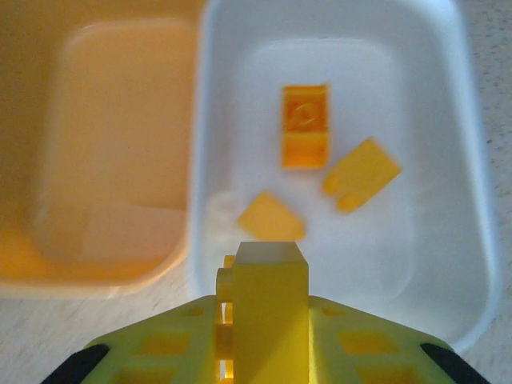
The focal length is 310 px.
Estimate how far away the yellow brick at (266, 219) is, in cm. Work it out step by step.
True size: about 3.8 cm
Edge pixels: (250, 206), (293, 240)
Size in pixels = sqrt((293 - 250)^2 + (240 - 206)^2) = 55 px
Depth = focal length * true size / size in pixels = 310 * 3.8 / 55 = 21.4 cm
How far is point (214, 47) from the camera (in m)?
0.197
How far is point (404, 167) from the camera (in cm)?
23.9
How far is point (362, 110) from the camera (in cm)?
25.0
